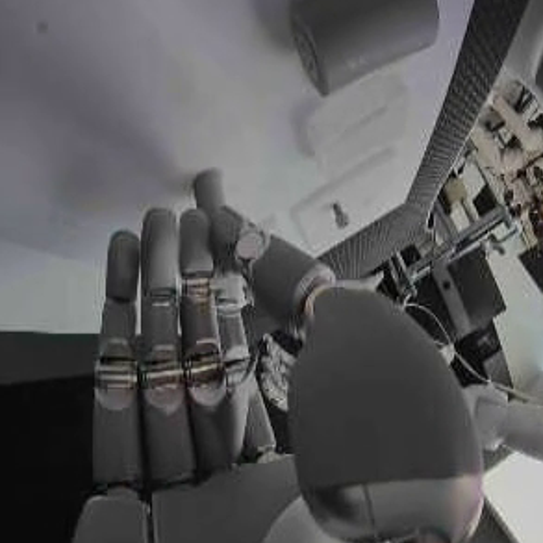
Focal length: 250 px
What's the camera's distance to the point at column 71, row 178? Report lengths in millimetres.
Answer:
It's about 93 mm away.
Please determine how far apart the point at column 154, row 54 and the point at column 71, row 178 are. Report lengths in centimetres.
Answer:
5.9 cm
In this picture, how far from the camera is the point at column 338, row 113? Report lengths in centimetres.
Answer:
About 14.2 cm from the camera.
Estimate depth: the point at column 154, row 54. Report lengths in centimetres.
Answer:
Approximately 7.6 cm.
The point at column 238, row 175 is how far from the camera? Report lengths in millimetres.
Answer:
About 152 mm from the camera.
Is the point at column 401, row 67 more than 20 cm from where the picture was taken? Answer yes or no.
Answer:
No.
